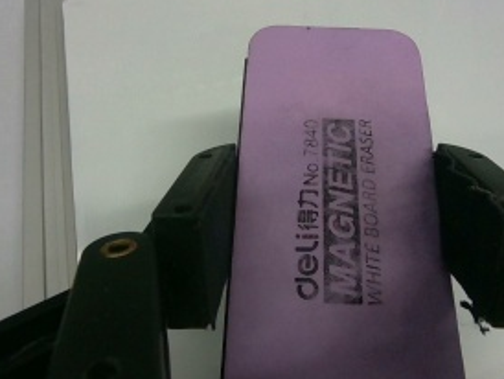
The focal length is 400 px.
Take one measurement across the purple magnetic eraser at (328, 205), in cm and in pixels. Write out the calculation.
Actual size ≈ 4.4 cm
Endpoints: (238, 205), (436, 205)
Size in pixels = 436 - 238 = 198 px
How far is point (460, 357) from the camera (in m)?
0.075
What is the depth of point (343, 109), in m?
0.097
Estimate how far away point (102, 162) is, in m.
0.168
